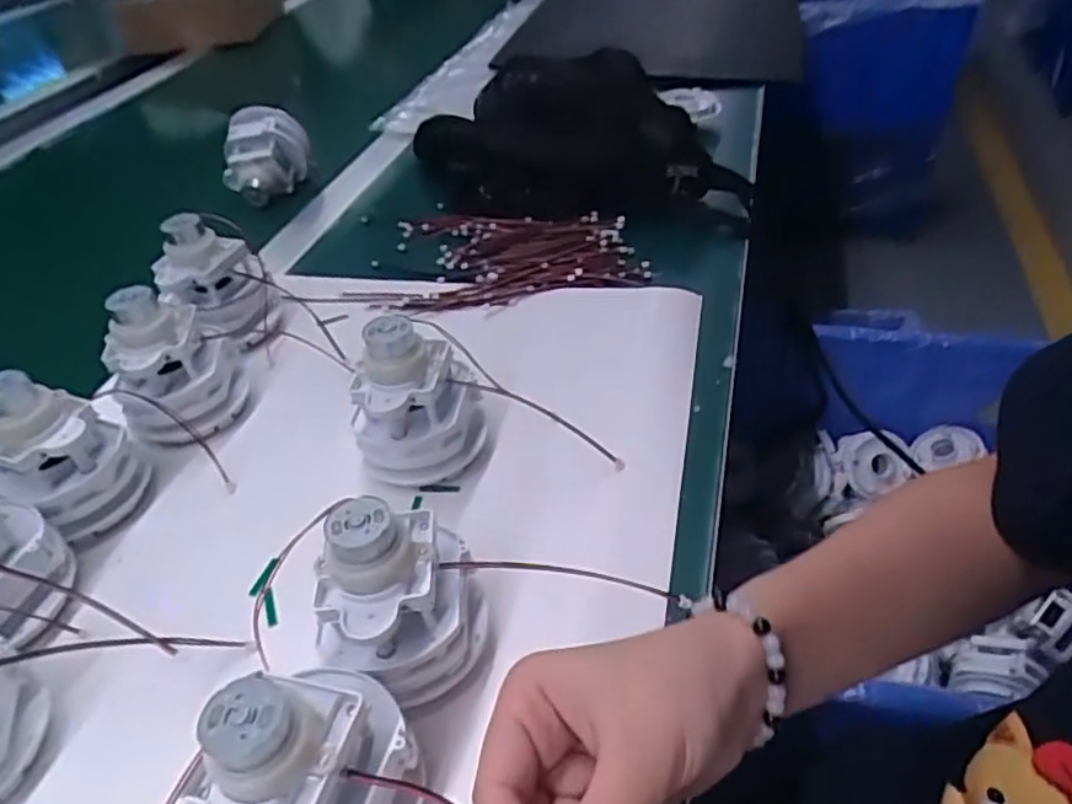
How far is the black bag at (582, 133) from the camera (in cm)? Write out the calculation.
Opposite edges: (413, 139), (749, 206)
True span ≈ 28.4 cm
Apparent span = √((749 - 413)² + (206 - 139)²) = 343 px
Focal length ≈ 740 px
Depth = focal length · true span / apparent span = 740 · 28.4 / 343 = 61.3 cm
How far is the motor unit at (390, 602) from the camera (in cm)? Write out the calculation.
Opposite edges: (405, 511), (405, 709)
True span ≈ 7.8 cm
Apparent span = 709 - 511 = 198 px
Depth = focal length · true span / apparent span = 740 · 7.8 / 198 = 29.2 cm
